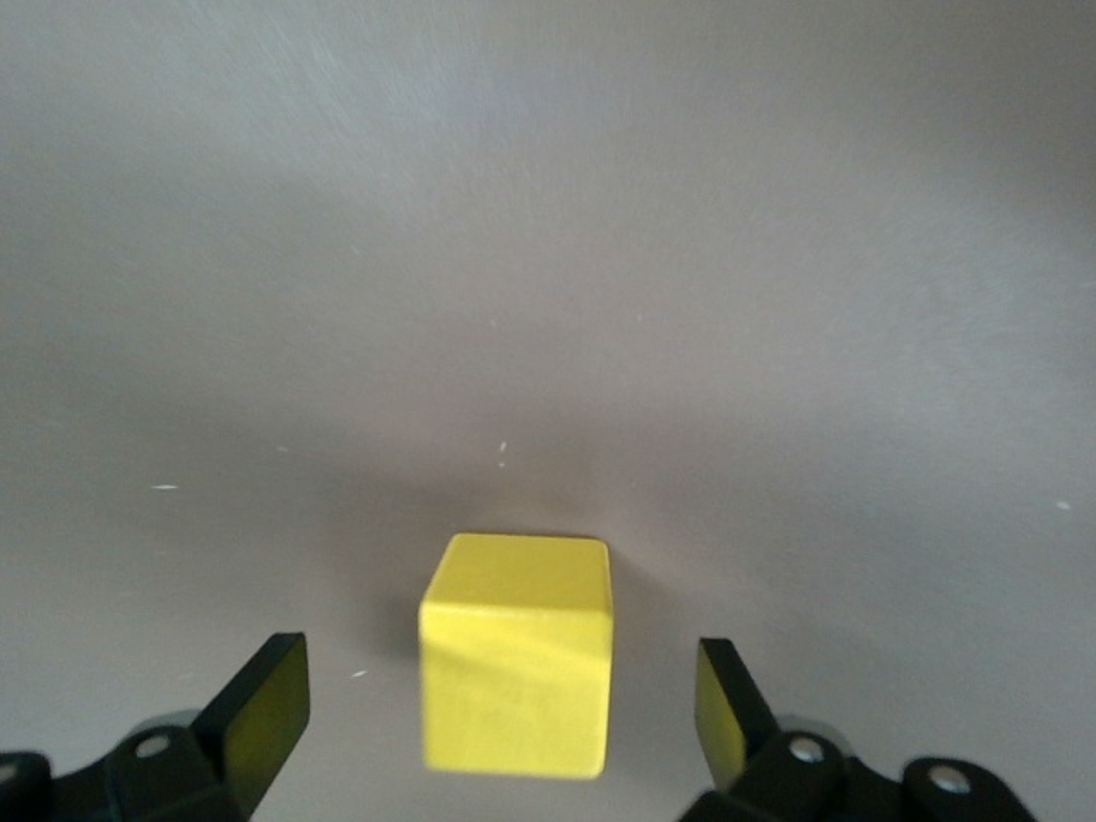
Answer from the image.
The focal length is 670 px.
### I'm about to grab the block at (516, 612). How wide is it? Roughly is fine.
5cm.

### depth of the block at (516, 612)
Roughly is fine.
16cm.

